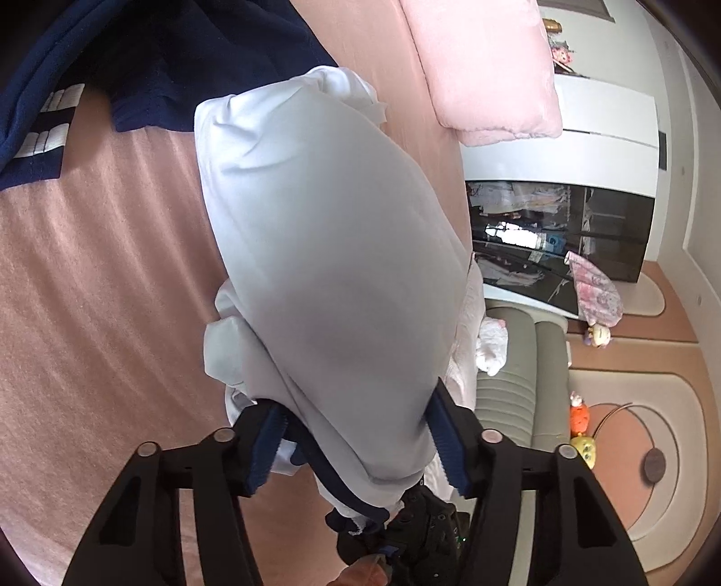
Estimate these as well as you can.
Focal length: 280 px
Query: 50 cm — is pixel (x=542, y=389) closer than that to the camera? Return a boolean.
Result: false
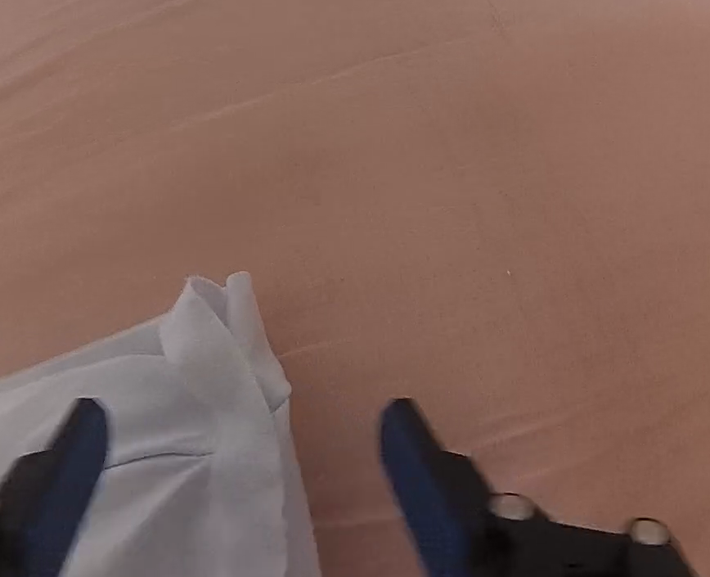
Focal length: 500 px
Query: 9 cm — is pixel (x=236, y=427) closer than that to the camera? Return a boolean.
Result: false
